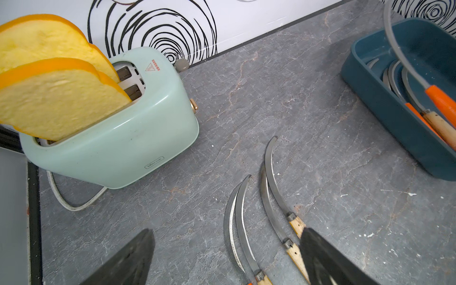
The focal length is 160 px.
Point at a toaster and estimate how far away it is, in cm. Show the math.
Location: (106, 155)
Opposite edges: (62, 174), (179, 77)
Apparent size = √((179 − 62)² + (174 − 77)²) = 152 px
Physical size ≈ 21.0 cm
Distance = focal length × physical size / apparent size = 160 × 21.0 / 152 = 22.1 cm
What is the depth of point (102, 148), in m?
0.219
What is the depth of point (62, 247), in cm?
30.3
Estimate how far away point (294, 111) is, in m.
0.398
